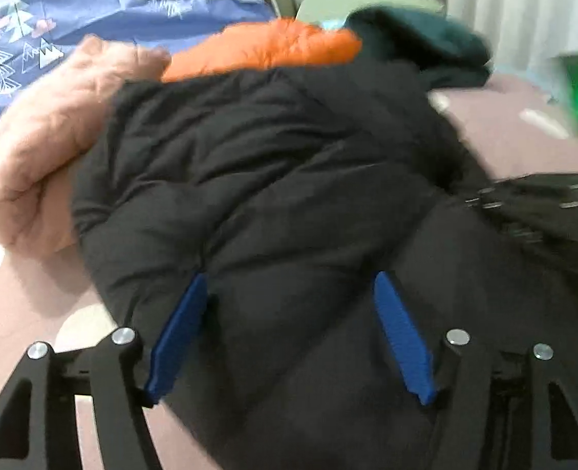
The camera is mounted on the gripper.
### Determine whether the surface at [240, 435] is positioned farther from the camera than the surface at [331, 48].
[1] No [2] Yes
1

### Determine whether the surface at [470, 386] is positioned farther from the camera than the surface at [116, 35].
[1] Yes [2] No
2

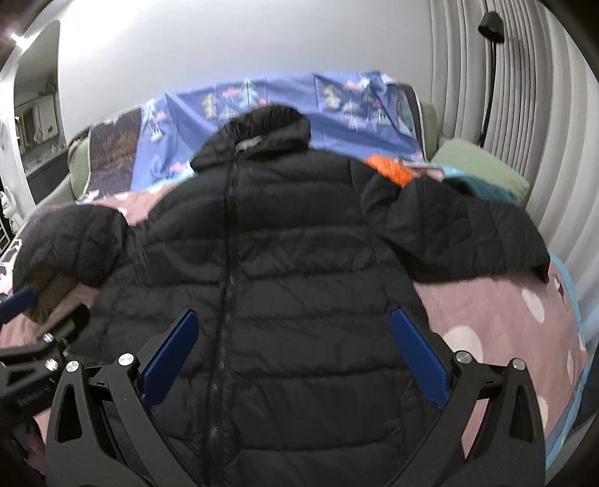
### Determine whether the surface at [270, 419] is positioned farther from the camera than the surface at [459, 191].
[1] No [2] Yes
1

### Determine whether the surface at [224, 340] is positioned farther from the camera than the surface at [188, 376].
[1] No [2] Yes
2

